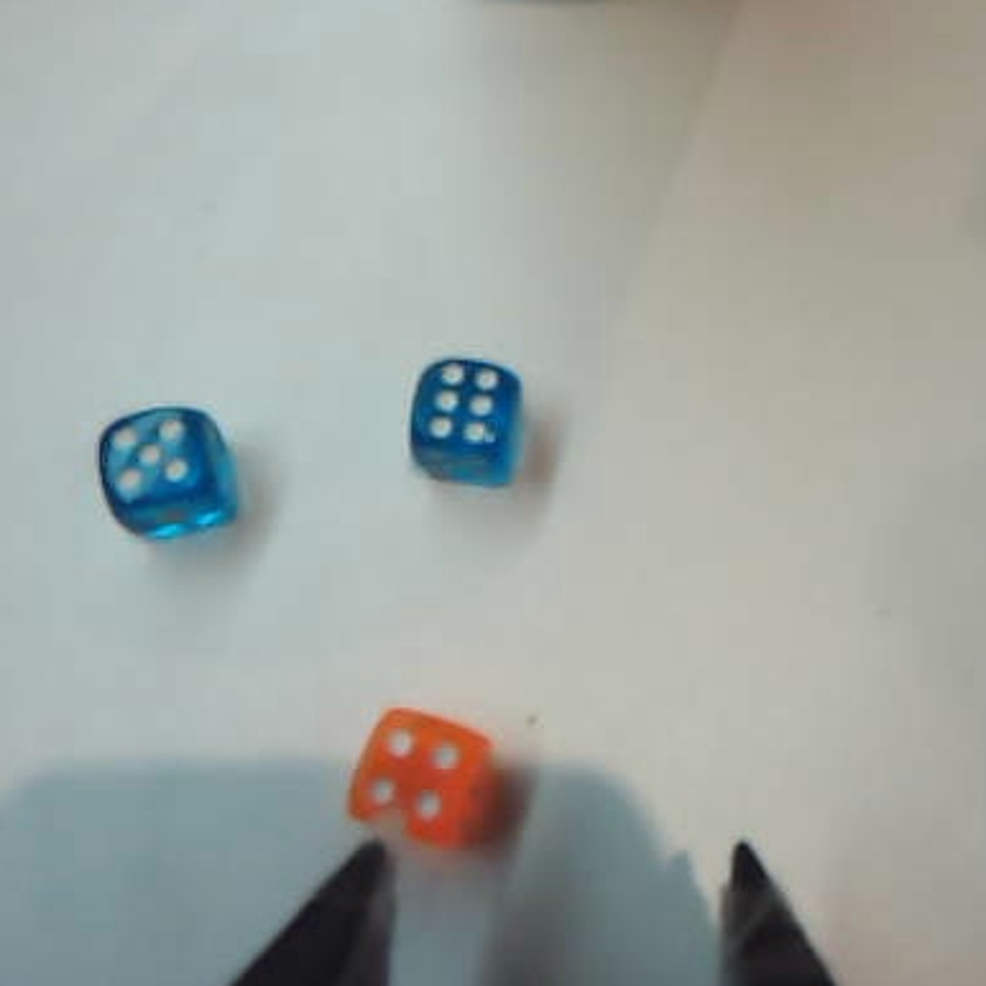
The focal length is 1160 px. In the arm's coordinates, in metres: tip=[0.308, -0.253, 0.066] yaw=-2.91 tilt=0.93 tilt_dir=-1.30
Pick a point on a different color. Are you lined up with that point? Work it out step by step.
Different color: pixel (425, 775)
Spot straight below the gripper: (591, 903)
Offset right in the picture ~ -0.016 m
Offset up in the picture ~ 0.011 m
Picture right, in the arm's axes = (cos(yaw), sin(yaw)) = (cos(-2.91), sin(-2.91)) = (-0.973, -0.230)
Picture up, in the arm's axes = (-sin(yaw), cos(yaw)) = (0.230, -0.973)
Move = offset right * picture right + offset up * picture up = -0.016 * (-0.973, -0.230) + 0.011 * (0.230, -0.973) = (0.018, -0.007) m
Goal = tip + move = (0.308, -0.253) + (0.018, -0.007) = (0.326, -0.260) m
Distance to move = sqrt(0.018**2 + (-0.007)**2) = 0.019 m
Lined up (within 0.02 m)? 0.019 < 0.02, so yes
